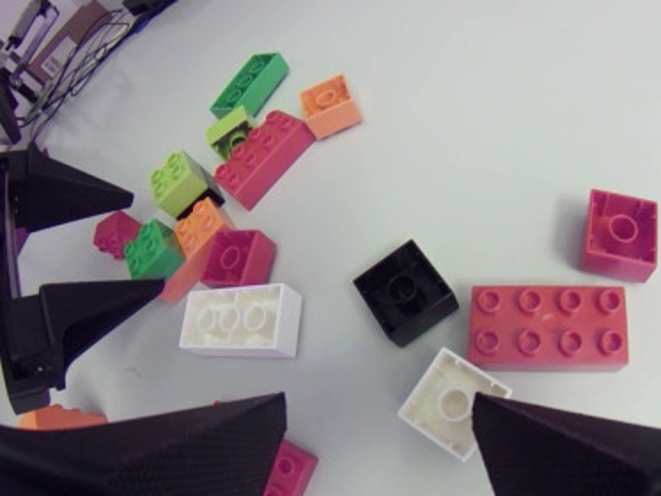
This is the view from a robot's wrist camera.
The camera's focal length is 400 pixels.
<question>To decrease the gap between the small white brick seen at (241,319) and the black block seen at (406,293) by moving only the small white brick seen at (241,319), do I sweep it left or right in the image?</question>
<answer>right</answer>
<question>Which of the two gets the smaller horizontal pixel coordinate, the black block seen at (406,293) or the small white brick seen at (241,319)?</question>
<answer>the small white brick</answer>
<question>Using top-left origin pixel coordinates, which of the small white brick seen at (241,319) or the orange brick seen at (332,114) has the minimum vertical coordinate?</question>
<answer>the orange brick</answer>
